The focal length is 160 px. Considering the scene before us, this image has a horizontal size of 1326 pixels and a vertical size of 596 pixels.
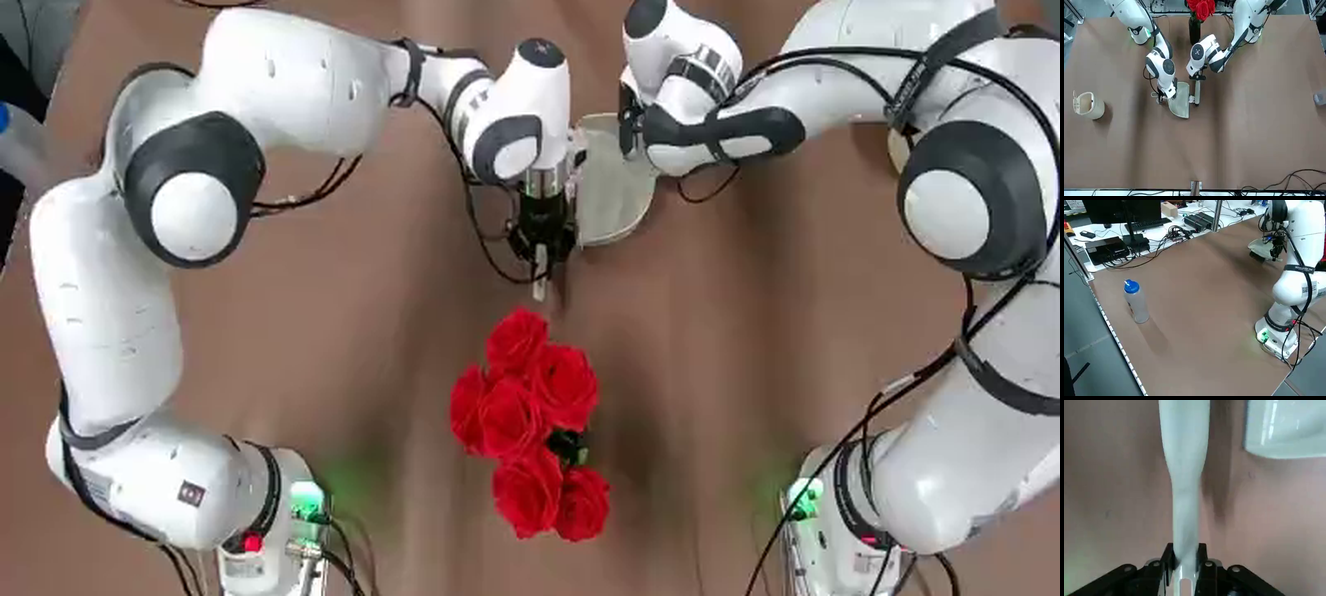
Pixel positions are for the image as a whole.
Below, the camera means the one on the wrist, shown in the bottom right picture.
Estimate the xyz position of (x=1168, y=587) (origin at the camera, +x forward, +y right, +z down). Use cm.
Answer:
(26.7, -4.7, 14.8)

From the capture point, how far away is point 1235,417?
168 mm

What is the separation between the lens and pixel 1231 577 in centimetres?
9.9

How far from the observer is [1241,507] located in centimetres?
21.3

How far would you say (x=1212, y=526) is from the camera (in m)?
0.227

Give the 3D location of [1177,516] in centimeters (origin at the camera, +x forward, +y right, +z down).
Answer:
(14.2, -1.7, 1.5)

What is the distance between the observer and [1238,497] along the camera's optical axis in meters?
0.206

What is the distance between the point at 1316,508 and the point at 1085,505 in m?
0.315

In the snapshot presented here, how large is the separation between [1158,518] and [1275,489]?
0.526 feet

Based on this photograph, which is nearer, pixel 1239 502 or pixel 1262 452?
pixel 1262 452

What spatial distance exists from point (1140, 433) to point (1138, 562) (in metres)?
0.201

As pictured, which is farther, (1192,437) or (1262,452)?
(1262,452)

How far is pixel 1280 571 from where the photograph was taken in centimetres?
27.3

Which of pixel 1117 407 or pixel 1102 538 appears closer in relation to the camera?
pixel 1117 407

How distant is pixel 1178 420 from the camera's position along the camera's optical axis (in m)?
0.121

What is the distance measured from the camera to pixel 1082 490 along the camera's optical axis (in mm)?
202

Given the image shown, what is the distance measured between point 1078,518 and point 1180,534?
6.72 inches
